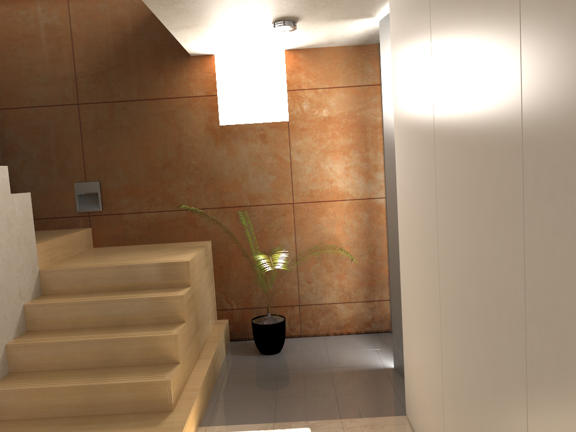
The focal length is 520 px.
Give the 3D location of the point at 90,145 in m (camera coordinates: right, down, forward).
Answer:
(-1.72, -0.61, 4.50)

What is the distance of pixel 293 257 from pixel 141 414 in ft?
6.73

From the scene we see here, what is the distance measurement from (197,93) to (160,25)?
64cm

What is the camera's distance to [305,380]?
3.71 metres

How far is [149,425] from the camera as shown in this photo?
9.03 ft

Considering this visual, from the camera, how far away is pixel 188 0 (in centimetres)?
302

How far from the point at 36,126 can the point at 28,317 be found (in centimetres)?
189

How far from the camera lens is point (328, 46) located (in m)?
4.40

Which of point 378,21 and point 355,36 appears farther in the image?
point 355,36

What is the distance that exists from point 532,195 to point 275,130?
11.0 ft

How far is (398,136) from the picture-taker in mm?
2788

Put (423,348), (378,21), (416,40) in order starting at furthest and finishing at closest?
(378,21)
(423,348)
(416,40)

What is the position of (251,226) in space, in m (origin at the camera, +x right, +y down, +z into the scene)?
(-0.32, 0.10, 4.56)

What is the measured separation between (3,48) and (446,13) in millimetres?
4011

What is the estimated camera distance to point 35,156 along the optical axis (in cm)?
452

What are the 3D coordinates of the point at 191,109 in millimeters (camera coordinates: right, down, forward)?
(-832, -920, 4472)

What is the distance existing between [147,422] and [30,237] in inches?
61.5

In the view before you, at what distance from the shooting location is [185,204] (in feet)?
14.9

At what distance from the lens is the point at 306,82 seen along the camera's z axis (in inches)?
175

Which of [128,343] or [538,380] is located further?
[128,343]

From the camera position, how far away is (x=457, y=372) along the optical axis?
1983 millimetres

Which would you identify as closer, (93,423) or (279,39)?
(93,423)

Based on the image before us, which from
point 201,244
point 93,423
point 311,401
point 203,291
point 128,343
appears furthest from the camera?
point 201,244
